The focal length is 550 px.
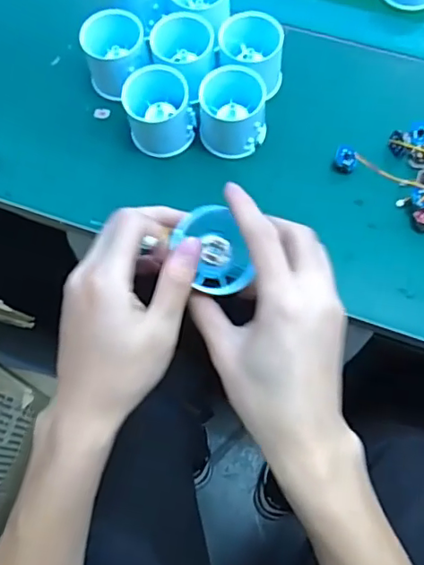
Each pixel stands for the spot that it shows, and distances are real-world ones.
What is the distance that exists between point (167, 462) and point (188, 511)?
0.062 meters

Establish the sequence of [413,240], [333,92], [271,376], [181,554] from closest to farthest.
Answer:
1. [271,376]
2. [413,240]
3. [333,92]
4. [181,554]

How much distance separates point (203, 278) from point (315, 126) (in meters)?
0.191

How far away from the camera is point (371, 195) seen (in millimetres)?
442

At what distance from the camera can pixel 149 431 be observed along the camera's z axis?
574mm

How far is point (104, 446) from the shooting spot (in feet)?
1.038

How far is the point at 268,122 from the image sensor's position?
0.469 m

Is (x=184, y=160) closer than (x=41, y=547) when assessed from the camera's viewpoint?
No

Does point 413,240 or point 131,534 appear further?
point 131,534

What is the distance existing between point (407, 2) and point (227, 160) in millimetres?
246

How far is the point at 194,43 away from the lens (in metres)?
0.469

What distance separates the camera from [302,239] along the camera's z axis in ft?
1.028

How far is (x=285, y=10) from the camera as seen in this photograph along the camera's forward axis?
0.501m

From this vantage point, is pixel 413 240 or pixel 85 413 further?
pixel 413 240

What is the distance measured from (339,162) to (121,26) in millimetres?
218

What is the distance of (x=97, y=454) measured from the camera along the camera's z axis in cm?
31.5

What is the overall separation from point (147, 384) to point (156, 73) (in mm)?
262

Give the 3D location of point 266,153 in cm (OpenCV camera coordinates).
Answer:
(4.6, -10.9, 46.0)

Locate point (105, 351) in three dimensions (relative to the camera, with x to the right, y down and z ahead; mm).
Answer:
(-59, 38, 305)

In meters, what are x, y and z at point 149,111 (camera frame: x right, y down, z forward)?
(-0.052, -0.141, 0.447)

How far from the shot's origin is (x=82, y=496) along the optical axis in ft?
1.042

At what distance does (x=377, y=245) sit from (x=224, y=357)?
18.3 centimetres

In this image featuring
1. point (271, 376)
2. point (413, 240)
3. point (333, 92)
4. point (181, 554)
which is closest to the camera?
point (271, 376)
